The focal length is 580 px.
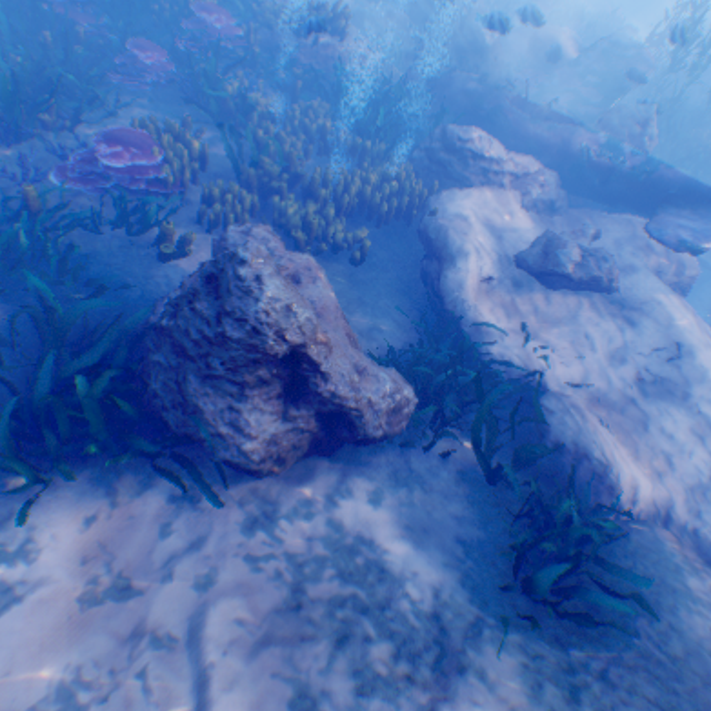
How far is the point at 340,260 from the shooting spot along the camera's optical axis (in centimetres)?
948

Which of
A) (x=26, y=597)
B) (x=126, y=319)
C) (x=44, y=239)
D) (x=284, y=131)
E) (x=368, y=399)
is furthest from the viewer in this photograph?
(x=284, y=131)

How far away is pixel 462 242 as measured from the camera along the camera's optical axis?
896 cm

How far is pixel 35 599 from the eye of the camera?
5.09 meters

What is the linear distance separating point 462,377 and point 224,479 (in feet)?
10.8

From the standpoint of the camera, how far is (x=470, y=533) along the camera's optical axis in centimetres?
601

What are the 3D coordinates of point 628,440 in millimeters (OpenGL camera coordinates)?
(3565, -1087, -7422)

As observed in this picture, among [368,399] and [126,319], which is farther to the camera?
[126,319]

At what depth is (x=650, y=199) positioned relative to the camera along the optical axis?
430 inches

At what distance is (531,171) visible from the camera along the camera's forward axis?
11.4 m

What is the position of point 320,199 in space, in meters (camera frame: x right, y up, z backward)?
(-0.55, 2.67, -9.68)

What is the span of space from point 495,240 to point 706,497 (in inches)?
201

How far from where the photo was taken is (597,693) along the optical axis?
15.3 ft

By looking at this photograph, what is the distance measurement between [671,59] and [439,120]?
9.86m

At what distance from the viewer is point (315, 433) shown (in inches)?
250

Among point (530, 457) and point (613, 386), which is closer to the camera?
point (530, 457)

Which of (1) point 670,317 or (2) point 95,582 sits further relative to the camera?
(1) point 670,317

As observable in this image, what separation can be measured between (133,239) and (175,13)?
7216mm

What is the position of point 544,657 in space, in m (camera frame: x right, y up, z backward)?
(1.57, -2.44, -4.89)

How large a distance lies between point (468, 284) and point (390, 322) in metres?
1.32

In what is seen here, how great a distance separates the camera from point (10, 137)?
924 centimetres

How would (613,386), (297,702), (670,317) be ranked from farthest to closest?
(670,317) → (613,386) → (297,702)

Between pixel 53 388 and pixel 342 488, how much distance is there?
3073 millimetres
